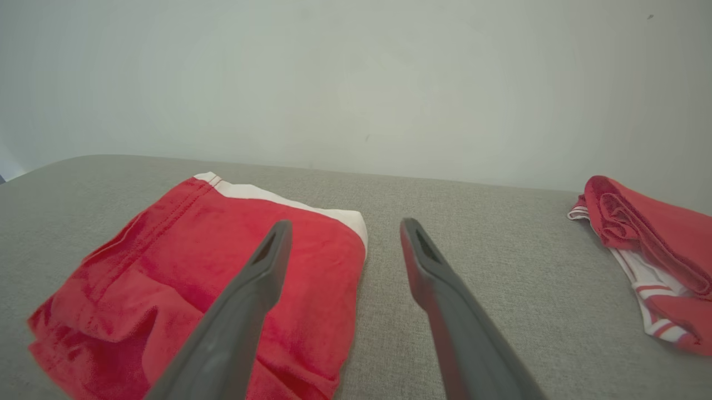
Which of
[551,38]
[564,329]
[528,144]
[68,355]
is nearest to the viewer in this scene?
[68,355]

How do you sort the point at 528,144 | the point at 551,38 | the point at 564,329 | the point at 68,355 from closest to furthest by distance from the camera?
the point at 68,355 → the point at 564,329 → the point at 551,38 → the point at 528,144

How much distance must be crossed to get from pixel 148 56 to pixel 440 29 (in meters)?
0.552

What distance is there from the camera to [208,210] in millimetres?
198

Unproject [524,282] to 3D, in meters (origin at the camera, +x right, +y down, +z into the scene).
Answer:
(0.131, 0.049, 0.211)

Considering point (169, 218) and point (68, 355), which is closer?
point (68, 355)

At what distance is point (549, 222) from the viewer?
0.931ft

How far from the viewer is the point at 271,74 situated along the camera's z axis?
494 mm

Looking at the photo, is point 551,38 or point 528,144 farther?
point 528,144

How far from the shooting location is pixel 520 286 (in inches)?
8.21

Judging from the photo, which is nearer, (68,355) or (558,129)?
(68,355)

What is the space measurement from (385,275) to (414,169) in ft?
1.182

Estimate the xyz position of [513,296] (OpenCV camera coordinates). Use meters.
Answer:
(0.116, 0.057, 0.200)

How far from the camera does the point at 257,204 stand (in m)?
0.198

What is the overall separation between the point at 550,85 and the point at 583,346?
1.347 ft

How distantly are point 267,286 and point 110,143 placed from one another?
0.846 meters

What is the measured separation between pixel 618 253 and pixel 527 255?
0.281ft

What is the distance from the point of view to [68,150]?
70.0cm

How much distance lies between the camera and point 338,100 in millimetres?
494

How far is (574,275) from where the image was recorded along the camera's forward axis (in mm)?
218

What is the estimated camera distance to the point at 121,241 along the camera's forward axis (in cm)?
16.1

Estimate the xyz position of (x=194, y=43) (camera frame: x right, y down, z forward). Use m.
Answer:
(-0.299, -0.327, 0.490)

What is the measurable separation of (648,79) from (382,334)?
54.5cm
